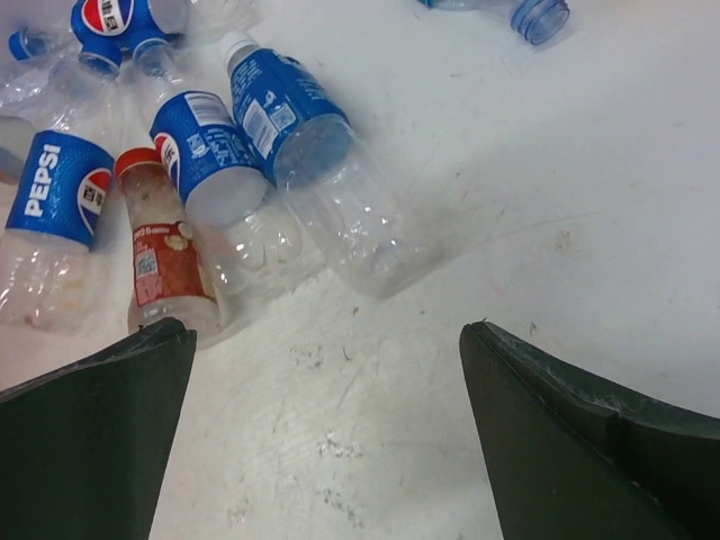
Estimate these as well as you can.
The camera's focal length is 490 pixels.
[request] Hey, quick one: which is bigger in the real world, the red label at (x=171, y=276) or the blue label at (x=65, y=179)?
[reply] blue label
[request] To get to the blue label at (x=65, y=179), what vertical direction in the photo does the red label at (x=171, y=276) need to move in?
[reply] up
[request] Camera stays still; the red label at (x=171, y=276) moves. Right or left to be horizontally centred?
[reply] right
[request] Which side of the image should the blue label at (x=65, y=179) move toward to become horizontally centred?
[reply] right
